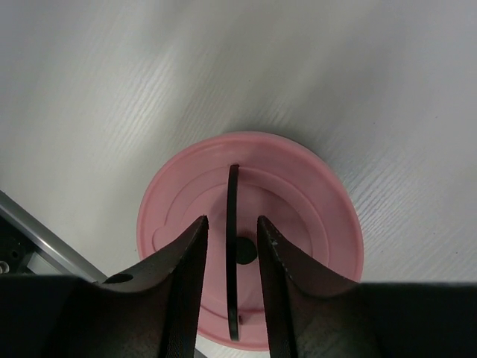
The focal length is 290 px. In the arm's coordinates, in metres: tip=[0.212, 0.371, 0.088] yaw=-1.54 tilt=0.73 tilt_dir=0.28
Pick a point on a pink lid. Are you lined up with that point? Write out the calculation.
Pink lid: pixel (287, 186)
Spot straight below the gripper: (231, 221)
Error right in the picture ≈ 0.028 m
Error up in the picture ≈ 0.019 m
Picture right, in the arm's axes = (cos(yaw), sin(yaw)) = (cos(-1.54), sin(-1.54)) = (0.031, -1.000)
Picture up, in the arm's axes = (-sin(yaw), cos(yaw)) = (1.000, 0.031)
Move = error right × picture right + error up × picture up = 0.028 × (0.031, -1.000) + 0.019 × (1.000, 0.031) = (0.020, -0.027) m
New position = tip + move = (0.212, 0.371) + (0.020, -0.027) = (0.232, 0.344) m
Distance to move = √(0.020² + (-0.027)²) = 0.034 m
Lined up (within 0.02 m)? 0.034 ≥ 0.02, so no
